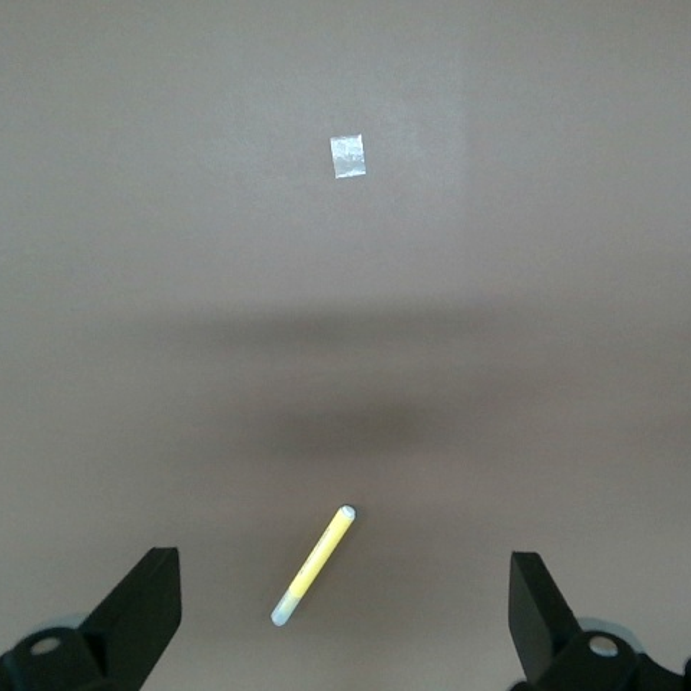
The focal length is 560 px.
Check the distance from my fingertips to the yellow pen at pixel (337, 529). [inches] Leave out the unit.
13.6

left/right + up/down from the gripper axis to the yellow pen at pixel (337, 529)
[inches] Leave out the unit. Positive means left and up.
[1.2, -4.9]

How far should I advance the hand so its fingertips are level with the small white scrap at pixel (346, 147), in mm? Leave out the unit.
278

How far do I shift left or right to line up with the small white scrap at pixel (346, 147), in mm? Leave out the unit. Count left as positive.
17

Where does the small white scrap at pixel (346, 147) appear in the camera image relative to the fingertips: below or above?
above

